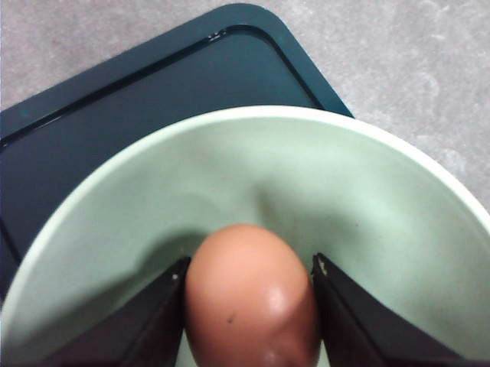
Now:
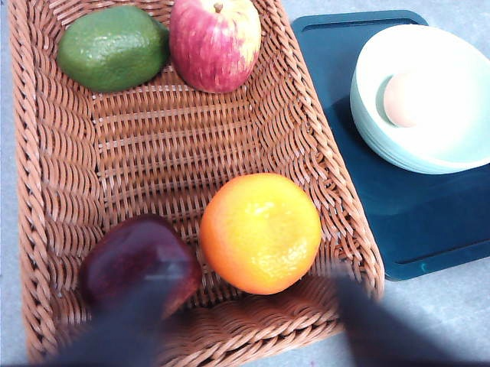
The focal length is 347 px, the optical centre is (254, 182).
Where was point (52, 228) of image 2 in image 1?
out of view
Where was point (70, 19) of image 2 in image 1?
out of view
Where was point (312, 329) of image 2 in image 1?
out of view
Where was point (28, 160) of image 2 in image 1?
out of view
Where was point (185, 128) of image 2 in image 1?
out of view
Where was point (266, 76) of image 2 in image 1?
out of view
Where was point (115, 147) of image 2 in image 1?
out of view
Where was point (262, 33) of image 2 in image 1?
out of view
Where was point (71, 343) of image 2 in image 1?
on the gripper
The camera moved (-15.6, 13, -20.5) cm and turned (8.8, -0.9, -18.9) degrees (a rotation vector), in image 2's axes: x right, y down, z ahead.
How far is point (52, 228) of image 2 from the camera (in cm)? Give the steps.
Match in image 1: out of view, so can't triangulate
Estimated depth ≈ 19.6 cm
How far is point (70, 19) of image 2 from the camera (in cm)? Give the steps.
Match in image 1: out of view, so can't triangulate
Estimated depth ≈ 27.6 cm
